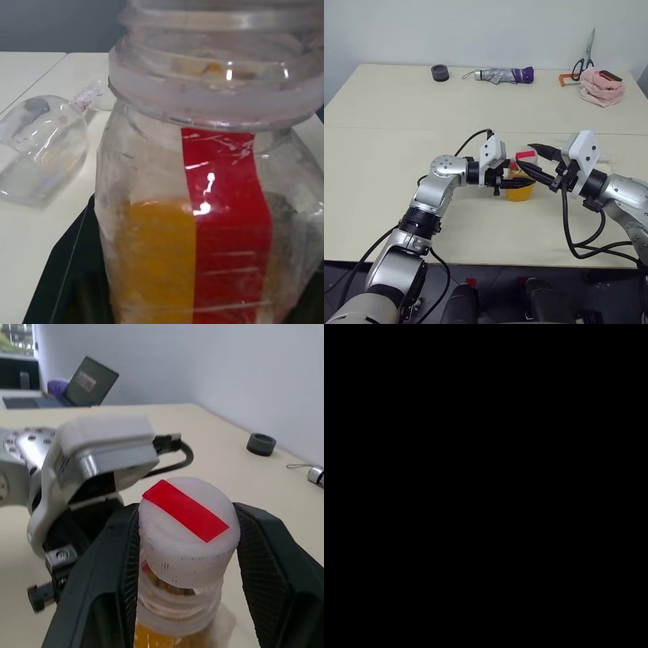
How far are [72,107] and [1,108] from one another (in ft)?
0.61

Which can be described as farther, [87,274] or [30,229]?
[30,229]

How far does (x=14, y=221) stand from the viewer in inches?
8.89

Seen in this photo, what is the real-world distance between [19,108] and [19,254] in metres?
0.12

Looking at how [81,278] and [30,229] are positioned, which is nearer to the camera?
[81,278]

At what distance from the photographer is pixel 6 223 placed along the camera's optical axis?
0.22 metres

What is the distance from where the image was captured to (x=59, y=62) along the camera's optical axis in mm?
522

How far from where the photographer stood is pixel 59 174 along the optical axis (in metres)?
0.26

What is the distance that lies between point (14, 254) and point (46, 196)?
0.196 feet

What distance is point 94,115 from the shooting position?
340 millimetres

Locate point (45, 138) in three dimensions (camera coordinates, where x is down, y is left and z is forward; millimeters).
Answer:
(-21, 102, 248)

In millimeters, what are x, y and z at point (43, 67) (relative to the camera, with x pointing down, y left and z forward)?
(-168, 211, 502)

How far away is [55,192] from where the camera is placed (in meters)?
0.25

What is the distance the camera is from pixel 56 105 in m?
0.25

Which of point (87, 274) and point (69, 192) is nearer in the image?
point (87, 274)

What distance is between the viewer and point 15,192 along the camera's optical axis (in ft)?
0.79

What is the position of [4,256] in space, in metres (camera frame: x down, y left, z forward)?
(0.068, 0.112, 0.199)

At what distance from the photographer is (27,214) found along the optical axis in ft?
0.76

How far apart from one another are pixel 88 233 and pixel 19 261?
6.35 inches

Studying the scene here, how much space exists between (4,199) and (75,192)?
0.200 feet

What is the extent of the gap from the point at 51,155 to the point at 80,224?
0.650 feet
